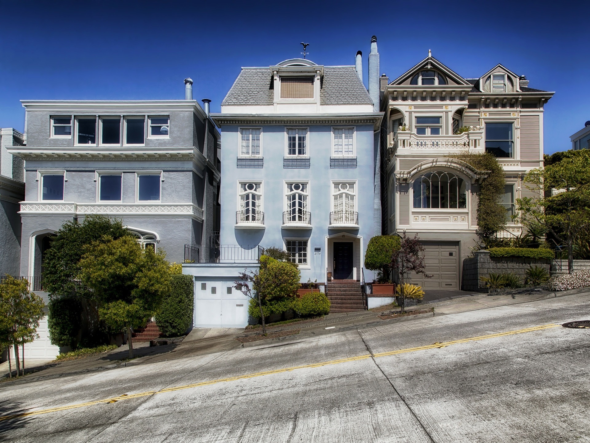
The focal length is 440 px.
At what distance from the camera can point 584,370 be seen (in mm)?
8422

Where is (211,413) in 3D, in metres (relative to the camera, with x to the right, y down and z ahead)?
(-1.59, 3.63, 8.34)

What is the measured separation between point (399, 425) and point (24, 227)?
2281 centimetres

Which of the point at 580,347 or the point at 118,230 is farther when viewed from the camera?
the point at 118,230

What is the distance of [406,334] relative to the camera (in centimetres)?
1331

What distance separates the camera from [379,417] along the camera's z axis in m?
7.26

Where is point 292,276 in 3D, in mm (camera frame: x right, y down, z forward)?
(-129, 2451, 19484)

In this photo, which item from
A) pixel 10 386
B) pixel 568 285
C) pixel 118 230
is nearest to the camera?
pixel 10 386

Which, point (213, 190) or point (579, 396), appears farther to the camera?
point (213, 190)

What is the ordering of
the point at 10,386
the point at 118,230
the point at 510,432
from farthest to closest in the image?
1. the point at 118,230
2. the point at 10,386
3. the point at 510,432

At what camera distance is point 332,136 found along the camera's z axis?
23.7 metres

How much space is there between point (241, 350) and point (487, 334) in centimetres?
778

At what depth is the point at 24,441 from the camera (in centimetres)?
823

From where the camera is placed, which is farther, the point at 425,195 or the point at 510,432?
the point at 425,195

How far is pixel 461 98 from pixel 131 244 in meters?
18.5

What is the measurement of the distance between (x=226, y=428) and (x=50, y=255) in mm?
15791

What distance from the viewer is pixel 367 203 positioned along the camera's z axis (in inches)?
910

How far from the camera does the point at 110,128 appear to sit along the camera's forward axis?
2417 centimetres

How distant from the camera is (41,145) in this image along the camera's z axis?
23.8 metres

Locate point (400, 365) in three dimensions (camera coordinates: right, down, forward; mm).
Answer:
(2402, 3277, 9977)

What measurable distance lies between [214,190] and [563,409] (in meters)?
23.1

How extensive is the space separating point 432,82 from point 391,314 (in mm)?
14020

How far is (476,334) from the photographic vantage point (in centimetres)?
1203
